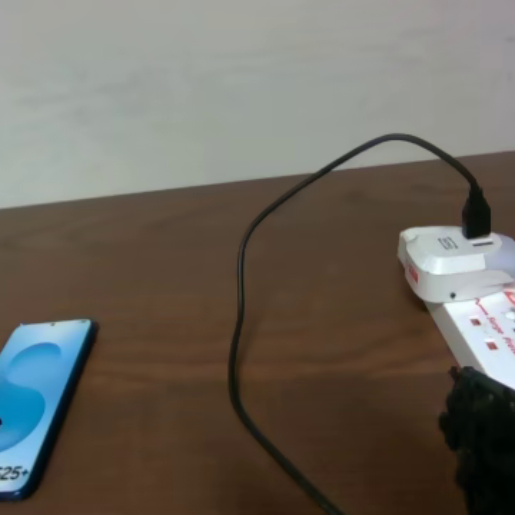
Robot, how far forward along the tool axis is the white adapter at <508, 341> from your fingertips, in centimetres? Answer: Along the gripper's pointing direction, the white adapter at <508, 341> lies ahead of the fingertips by 16.4 centimetres.
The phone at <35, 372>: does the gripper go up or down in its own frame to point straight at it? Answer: In the gripper frame, pointing straight at the phone at <35, 372> requires the gripper to move down.
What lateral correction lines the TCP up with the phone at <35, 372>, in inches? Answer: The side-to-side move that centers the gripper on the phone at <35, 372> is 4.9 inches to the left.
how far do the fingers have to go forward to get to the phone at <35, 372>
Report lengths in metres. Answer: The phone at <35, 372> lies ahead of the gripper tips, along the gripper axis, by 0.207 metres.
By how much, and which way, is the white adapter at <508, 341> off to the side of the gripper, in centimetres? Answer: Centering the tool tip on the white adapter at <508, 341> calls for a sideways translation of 18.7 centimetres to the right.
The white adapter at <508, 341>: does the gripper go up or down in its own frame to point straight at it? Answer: To aim directly at the white adapter at <508, 341>, the end effector must shift, in its own frame, down.
